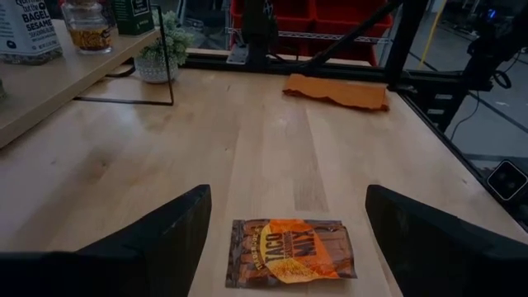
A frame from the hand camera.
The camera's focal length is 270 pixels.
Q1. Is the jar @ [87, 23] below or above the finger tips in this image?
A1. above

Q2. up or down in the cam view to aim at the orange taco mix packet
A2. down

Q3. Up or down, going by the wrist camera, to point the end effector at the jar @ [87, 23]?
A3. up

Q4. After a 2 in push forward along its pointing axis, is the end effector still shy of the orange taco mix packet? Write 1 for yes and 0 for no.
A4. 1

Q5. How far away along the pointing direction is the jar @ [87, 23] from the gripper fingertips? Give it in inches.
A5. 9.2

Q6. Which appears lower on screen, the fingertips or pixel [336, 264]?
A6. pixel [336, 264]

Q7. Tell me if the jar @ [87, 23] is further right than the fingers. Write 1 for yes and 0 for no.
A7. 0

